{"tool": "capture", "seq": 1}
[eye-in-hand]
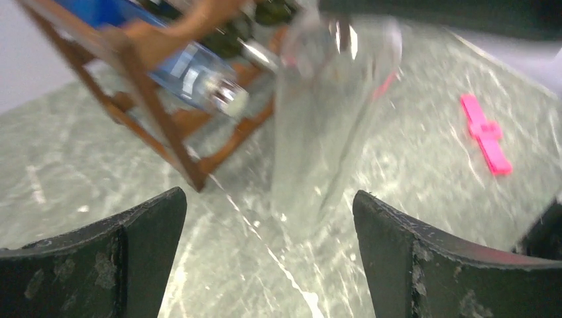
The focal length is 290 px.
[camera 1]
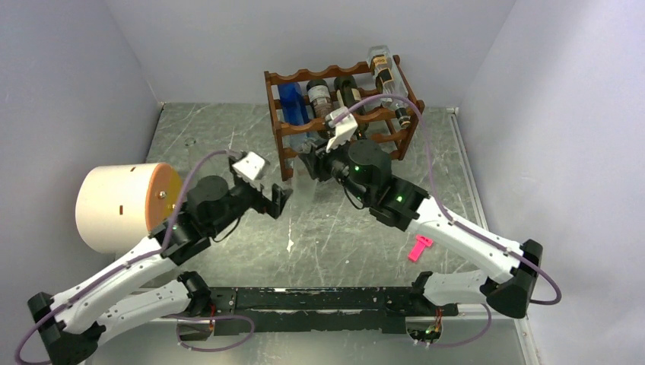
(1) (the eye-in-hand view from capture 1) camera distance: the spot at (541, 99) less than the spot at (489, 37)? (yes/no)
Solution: No
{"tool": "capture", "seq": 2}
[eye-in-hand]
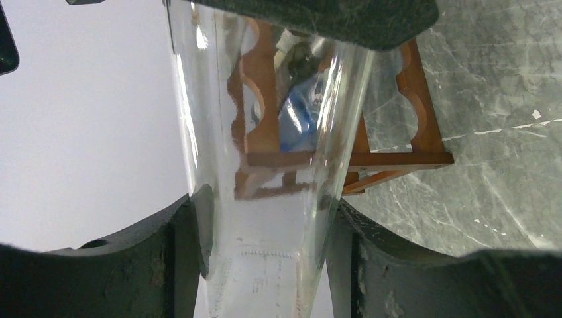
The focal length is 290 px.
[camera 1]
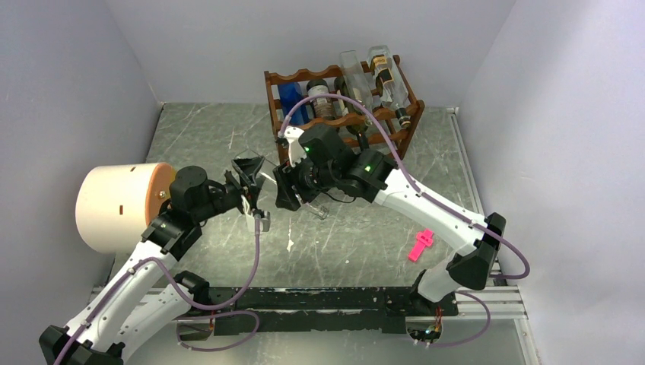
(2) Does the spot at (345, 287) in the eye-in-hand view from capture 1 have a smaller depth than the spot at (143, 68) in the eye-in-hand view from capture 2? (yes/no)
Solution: Yes
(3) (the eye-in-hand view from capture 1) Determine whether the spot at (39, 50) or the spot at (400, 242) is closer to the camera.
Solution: The spot at (400, 242)
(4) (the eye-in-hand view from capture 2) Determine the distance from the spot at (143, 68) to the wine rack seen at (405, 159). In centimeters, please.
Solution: 54.6 centimetres
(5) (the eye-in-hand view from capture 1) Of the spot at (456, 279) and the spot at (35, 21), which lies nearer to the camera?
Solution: The spot at (456, 279)
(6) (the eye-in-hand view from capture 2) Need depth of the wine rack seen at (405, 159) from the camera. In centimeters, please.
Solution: 33.6 centimetres
